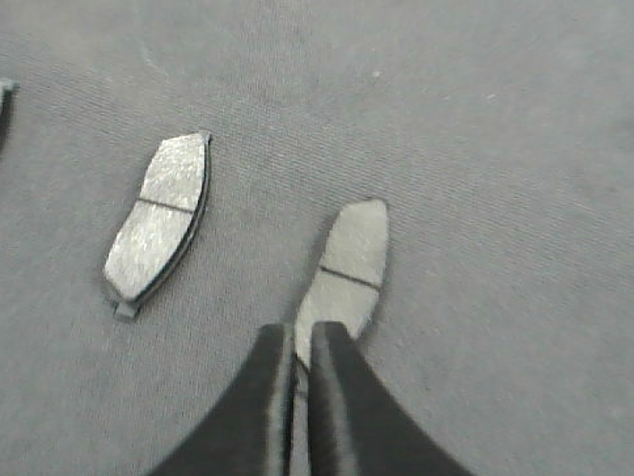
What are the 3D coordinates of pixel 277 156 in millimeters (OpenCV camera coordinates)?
(-23, -48, 376)

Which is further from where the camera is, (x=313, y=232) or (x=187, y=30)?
(x=187, y=30)

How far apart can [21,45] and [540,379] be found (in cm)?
35.8

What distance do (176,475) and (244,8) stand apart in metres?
0.389

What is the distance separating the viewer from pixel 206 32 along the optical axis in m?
0.408

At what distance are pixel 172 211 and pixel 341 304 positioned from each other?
0.338 ft

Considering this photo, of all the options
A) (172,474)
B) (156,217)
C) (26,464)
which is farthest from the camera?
(156,217)

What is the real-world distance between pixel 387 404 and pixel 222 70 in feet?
1.115

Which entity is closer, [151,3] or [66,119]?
[66,119]

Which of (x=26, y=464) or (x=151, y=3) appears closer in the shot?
(x=26, y=464)

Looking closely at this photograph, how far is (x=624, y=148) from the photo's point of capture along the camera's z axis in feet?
1.279

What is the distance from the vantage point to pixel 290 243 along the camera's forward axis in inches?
13.95

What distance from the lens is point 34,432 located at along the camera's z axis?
1.020ft

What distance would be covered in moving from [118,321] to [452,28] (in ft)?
0.905

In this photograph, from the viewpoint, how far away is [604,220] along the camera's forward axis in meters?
0.370

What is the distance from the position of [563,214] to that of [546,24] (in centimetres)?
13.9

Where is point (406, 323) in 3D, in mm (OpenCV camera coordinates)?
(46, 44, 340)

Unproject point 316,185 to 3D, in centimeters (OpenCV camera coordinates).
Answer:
(0.0, -3.0, 36.9)

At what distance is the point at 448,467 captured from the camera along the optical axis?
2.97 inches

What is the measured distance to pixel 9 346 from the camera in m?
0.325

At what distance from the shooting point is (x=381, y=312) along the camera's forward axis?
34.1 cm

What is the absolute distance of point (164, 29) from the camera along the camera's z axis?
0.407 m

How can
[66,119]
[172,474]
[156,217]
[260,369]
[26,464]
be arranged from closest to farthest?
[172,474], [260,369], [26,464], [156,217], [66,119]
